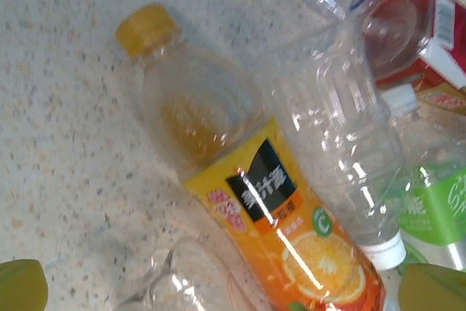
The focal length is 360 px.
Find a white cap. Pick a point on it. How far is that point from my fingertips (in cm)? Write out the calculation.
Where the fingertips would meet: pixel (221, 280), depth ≈ 9.3 cm
White cap: pixel (401, 98), depth ≈ 24.5 cm
Ahead = object depth − fingertip depth = 24.5 − 9.3 = 15.2 cm
Right of the fingertips ≈ 12.6 cm
Down from the fingertips ≈ -6.9 cm
Distance = √(ahead² + right² + down²) = √(15.2² + 12.6² + (-6.9)²) = 20.9 cm
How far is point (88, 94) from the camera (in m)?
0.202
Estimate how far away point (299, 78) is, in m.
0.193
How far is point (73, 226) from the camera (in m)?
0.190
